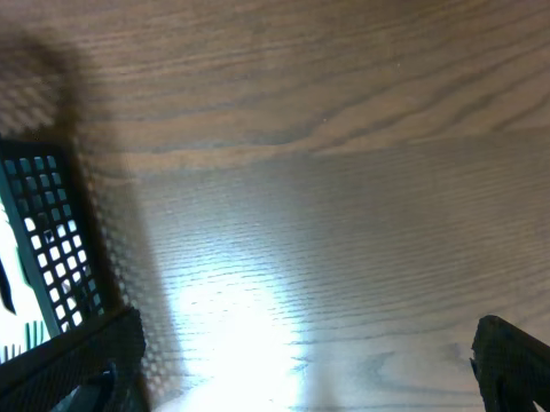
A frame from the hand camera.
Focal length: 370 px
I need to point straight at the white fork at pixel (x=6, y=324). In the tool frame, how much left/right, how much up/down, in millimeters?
left: 249 millimeters; down: 146 millimeters

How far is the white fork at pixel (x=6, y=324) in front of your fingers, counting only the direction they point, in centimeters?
around 16.2 centimeters

